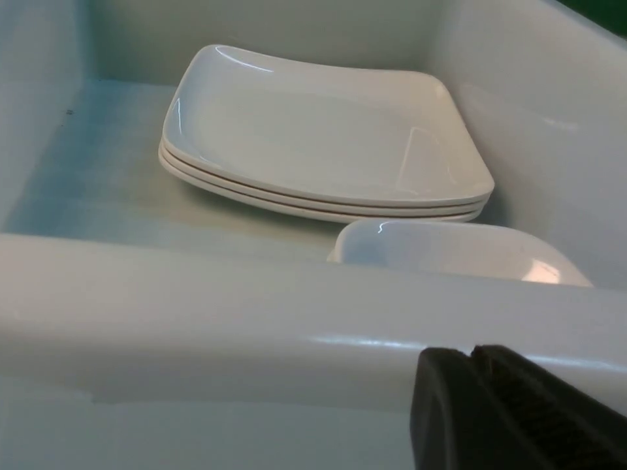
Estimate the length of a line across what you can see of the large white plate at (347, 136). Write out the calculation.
Actual span ≈ 23.9 cm
Edges: (170, 109), (477, 151)
Span in the image = sqrt((477 - 170)^2 + (151 - 109)^2) = 310 px
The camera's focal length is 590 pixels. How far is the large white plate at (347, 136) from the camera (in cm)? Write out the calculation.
Depth = focal length * actual span / span in the image = 590 * 23.9 / 310 = 45.5 cm
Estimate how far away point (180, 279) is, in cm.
13.1
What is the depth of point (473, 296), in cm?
13.2
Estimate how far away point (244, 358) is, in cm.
12.1
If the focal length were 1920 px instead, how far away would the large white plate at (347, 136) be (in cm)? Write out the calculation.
Depth = focal length * actual span / span in the image = 1920 * 23.9 / 310 = 148.0 cm
